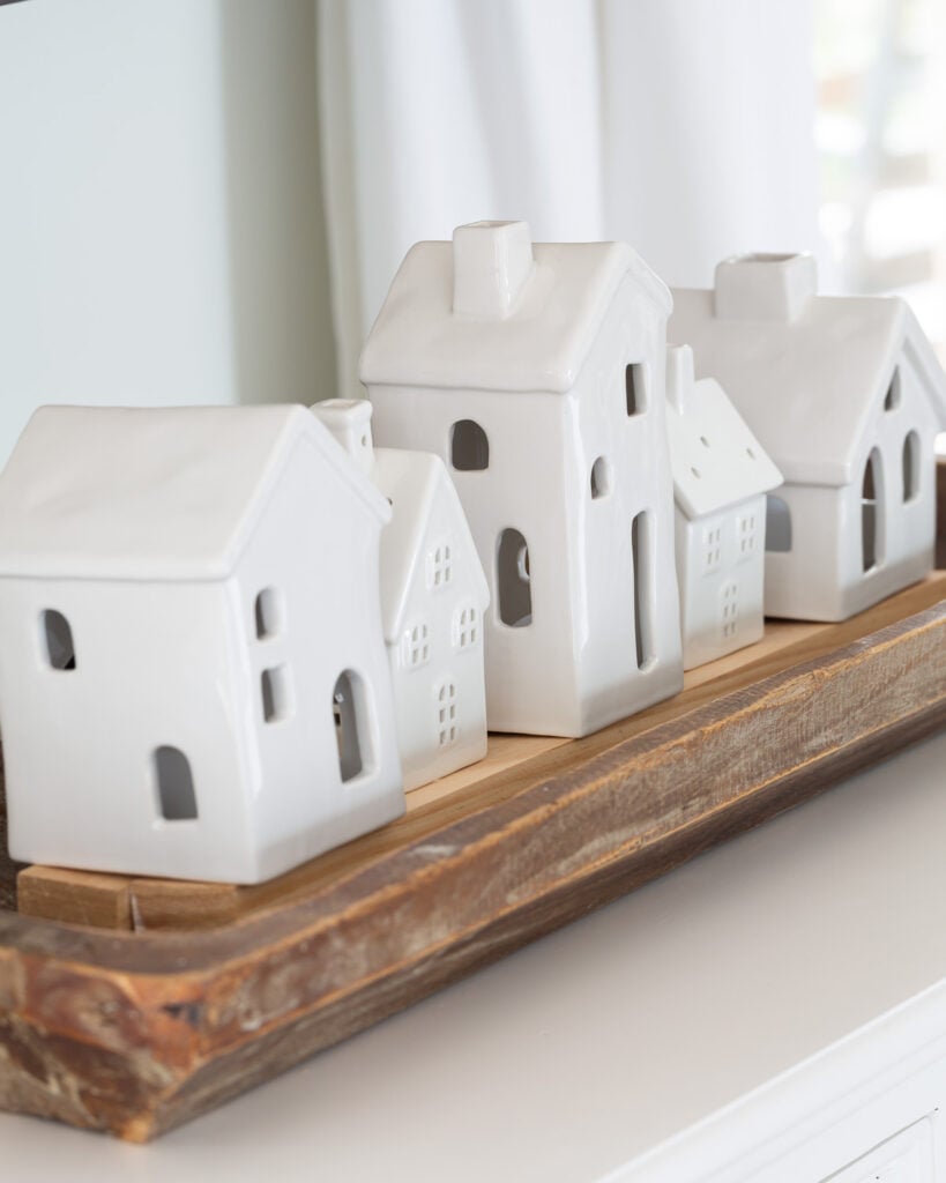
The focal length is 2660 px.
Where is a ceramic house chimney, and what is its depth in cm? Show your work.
Position in the image: (765, 287)
Opposite edges: (715, 294), (817, 280)
Apparent size = sqrt((817 - 715)^2 + (294 - 280)^2) = 103 px
Real size: about 3.7 cm
Depth = focal length * real size / apparent size = 2660 * 3.7 / 103 = 95.6 cm
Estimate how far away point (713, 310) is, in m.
0.97
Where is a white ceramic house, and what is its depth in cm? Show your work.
Position in the image: (545, 460)
Opposite edges: (489, 223), (605, 723)
Apparent size = sqrt((605 - 489)^2 + (723 - 223)^2) = 513 px
Real size: about 16.0 cm
Depth = focal length * real size / apparent size = 2660 * 16.0 / 513 = 83.0 cm
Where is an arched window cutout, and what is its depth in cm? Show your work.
Position in the image: (870, 512)
Opposite edges: (869, 571), (874, 448)
Apparent size = sqrt((874 - 869)^2 + (571 - 448)^2) = 123 px
Real size: about 4.6 cm
Depth = focal length * real size / apparent size = 2660 * 4.6 / 123 = 99.5 cm
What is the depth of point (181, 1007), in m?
0.67
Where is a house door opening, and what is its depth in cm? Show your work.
Position in the image: (643, 587)
Opposite edges: (642, 510), (645, 669)
Apparent size = sqrt((645 - 642)^2 + (669 - 510)^2) = 159 px
Real size: about 5.1 cm
Depth = focal length * real size / apparent size = 2660 * 5.1 / 159 = 85.3 cm
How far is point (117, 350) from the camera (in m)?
1.33
